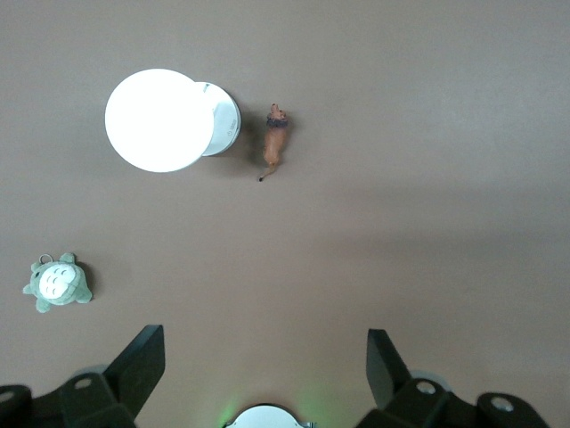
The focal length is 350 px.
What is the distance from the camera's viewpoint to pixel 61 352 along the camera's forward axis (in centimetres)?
67.1

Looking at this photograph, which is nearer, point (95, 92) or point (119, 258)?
point (95, 92)

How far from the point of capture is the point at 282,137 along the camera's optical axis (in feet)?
1.794

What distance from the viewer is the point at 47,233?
62.5cm

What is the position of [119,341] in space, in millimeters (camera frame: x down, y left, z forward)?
(239, 327, 666)

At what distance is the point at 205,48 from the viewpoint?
56.5cm

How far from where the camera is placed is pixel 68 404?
0.312 ft

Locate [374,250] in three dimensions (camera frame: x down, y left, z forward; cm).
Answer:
(5.9, -15.9, 63.2)

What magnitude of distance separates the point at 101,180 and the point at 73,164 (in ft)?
0.183

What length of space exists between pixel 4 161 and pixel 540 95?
0.932 m

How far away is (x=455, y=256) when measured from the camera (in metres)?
0.634

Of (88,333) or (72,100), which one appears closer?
(72,100)

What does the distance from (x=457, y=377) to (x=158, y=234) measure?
64.1 cm

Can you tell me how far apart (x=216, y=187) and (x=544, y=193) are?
1.921 ft

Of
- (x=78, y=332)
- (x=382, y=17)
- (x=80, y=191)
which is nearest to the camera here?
(x=382, y=17)

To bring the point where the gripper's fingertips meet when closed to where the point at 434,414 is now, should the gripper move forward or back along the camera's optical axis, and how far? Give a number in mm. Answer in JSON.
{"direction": "back", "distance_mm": 71}

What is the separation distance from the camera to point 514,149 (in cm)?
59.8

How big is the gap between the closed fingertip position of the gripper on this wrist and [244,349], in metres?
0.542

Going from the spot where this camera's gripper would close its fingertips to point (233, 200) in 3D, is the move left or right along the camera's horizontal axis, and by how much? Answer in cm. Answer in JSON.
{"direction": "left", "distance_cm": 8.6}

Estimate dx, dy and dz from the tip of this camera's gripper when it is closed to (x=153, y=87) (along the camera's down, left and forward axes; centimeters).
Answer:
(-19.6, 12.8, 19.0)

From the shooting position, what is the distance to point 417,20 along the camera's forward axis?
55.8 cm

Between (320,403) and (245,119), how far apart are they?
56.6 cm

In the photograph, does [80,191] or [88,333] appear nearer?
[80,191]

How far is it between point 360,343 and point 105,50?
0.688 m

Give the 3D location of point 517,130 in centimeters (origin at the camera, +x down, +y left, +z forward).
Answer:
(-15.1, -39.7, 59.2)

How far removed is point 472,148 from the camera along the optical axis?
59.8 centimetres

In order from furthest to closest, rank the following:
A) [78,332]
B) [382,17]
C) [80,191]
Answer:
[78,332]
[80,191]
[382,17]
